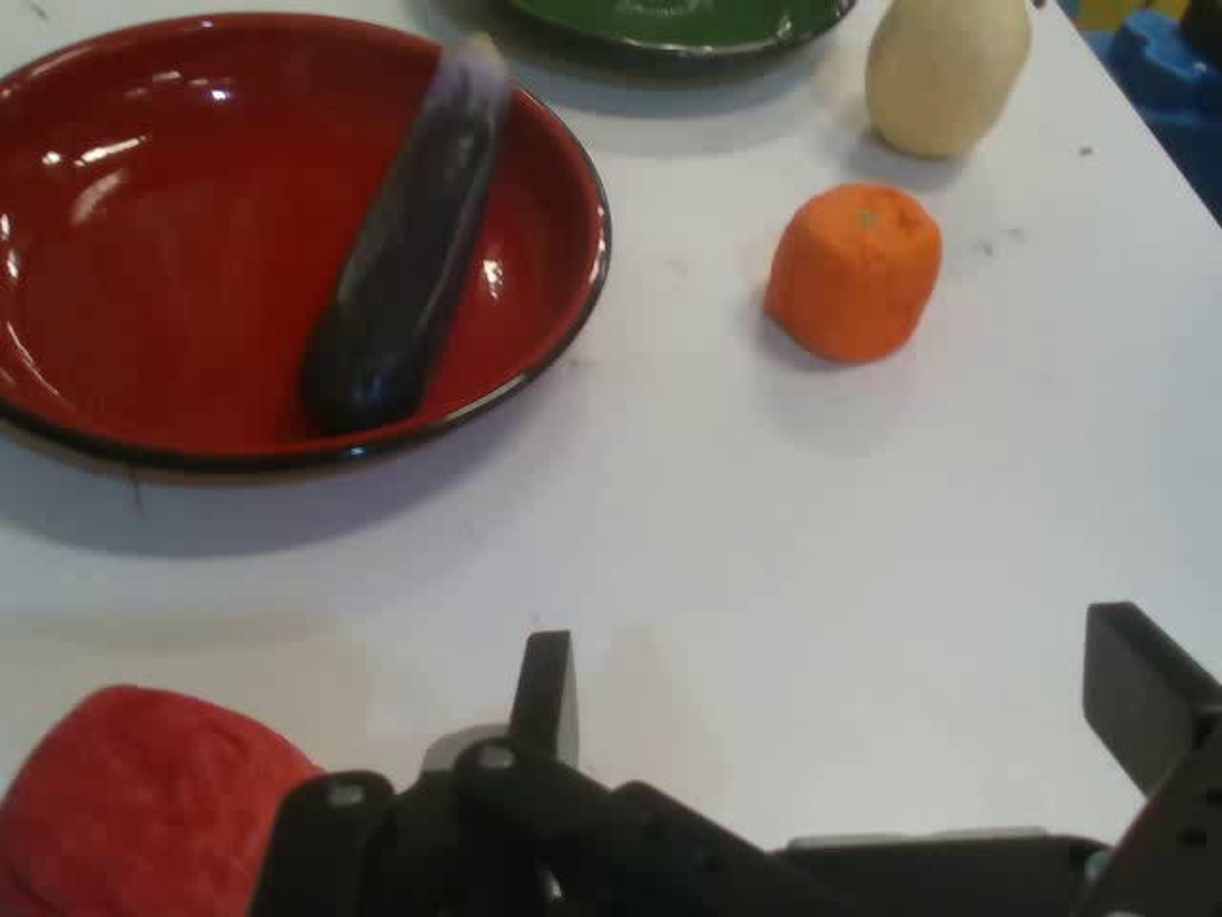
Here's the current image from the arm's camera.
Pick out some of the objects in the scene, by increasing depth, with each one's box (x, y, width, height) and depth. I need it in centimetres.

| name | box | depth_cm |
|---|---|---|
| purple eggplant | [302, 38, 210, 396] | 37.0 |
| orange fruit | [766, 183, 175, 180] | 42.3 |
| red bowl | [0, 13, 611, 457] | 45.8 |
| pale yellow fruit | [867, 0, 164, 159] | 50.1 |
| blue plastic object | [1086, 11, 136, 211] | 107.4 |

